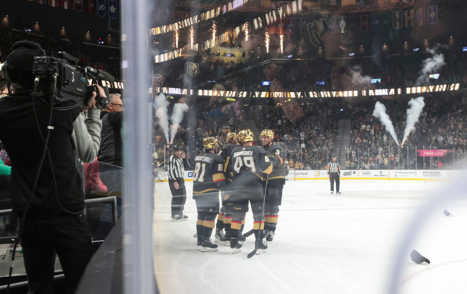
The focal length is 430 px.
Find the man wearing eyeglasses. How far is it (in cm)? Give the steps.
Pixel: (111, 161)
Edge pixels: (102, 238), (114, 93)
Size in pixels = sqrt((114 - 102)^2 + (238 - 93)^2) = 145 px
Physical size ≈ 164.2 cm
Depth = focal length * physical size / size in pixels = 430 * 164.2 / 145 = 486.9 cm
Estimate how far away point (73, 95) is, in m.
3.25
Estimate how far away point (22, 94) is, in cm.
315.9
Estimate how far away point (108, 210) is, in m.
4.83
